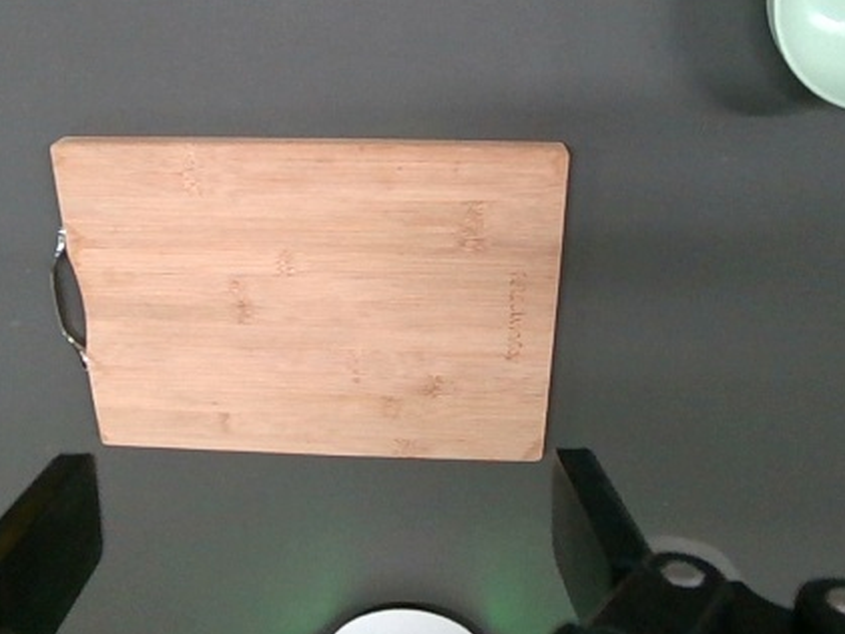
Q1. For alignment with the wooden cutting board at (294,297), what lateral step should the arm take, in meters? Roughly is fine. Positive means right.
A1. -0.05

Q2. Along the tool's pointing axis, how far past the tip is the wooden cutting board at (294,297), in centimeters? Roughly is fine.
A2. 36

